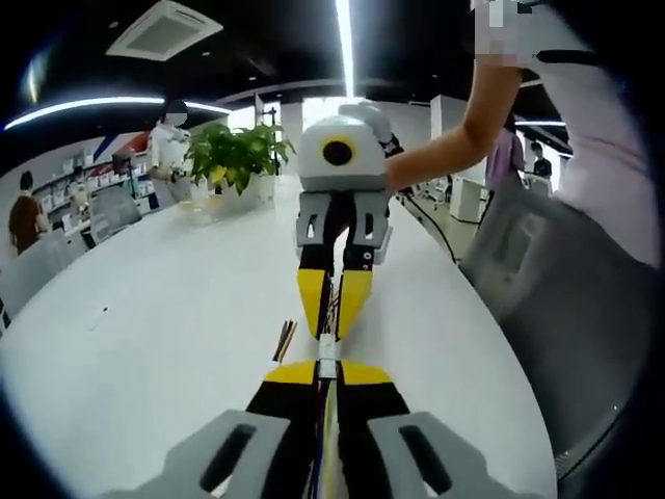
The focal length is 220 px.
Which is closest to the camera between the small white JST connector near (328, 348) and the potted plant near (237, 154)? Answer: The small white JST connector.
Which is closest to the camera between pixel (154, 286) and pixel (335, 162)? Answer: Pixel (335, 162).
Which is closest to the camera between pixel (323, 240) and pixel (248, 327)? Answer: Pixel (323, 240).
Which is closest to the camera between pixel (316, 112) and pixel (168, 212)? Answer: Pixel (168, 212).
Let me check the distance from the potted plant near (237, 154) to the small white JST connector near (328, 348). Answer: 652 millimeters.
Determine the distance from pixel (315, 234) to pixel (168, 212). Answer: 1026 millimeters.
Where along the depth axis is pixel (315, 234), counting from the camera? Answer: 177 millimeters.
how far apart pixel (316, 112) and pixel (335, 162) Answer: 6038 millimeters.
